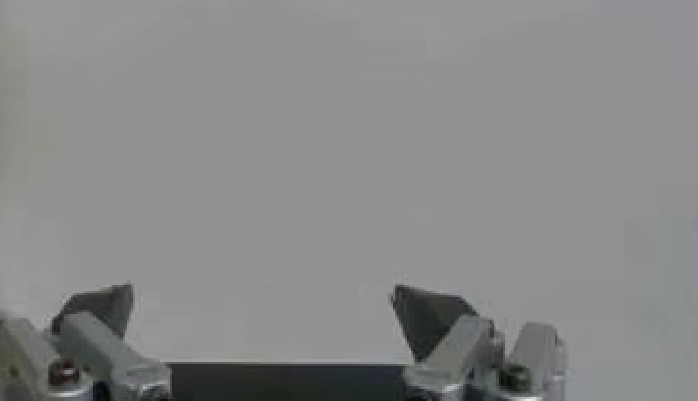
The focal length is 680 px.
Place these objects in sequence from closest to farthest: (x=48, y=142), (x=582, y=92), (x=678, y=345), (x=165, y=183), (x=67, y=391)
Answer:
(x=67, y=391), (x=678, y=345), (x=582, y=92), (x=165, y=183), (x=48, y=142)

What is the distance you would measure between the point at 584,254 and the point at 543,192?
0.138ft

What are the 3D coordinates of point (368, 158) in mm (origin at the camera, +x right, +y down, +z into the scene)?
(12, -30, 493)

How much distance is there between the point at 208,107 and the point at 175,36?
0.336ft

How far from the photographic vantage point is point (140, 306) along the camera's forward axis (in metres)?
0.602

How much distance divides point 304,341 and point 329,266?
56 millimetres

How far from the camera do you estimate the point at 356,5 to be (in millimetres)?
524

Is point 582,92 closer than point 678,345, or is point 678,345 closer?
point 678,345

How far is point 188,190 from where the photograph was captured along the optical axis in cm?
59.6

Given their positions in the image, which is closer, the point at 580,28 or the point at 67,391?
the point at 67,391

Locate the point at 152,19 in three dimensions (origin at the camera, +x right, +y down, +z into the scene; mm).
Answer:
(-204, -187, 673)

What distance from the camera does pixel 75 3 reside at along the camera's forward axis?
0.768 metres

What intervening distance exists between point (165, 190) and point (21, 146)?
0.952 feet

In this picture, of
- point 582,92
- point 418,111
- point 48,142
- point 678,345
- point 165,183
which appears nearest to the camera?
point 678,345

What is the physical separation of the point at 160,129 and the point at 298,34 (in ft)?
0.572

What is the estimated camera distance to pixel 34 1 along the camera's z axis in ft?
2.713

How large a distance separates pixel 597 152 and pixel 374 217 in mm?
147

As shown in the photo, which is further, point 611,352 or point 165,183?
point 165,183

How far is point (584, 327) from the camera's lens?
0.395 meters

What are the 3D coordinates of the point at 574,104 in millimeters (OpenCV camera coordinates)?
(128, -57, 418)

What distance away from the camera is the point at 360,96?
19.93 inches

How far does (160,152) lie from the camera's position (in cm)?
62.6

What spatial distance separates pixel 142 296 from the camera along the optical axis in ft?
1.983
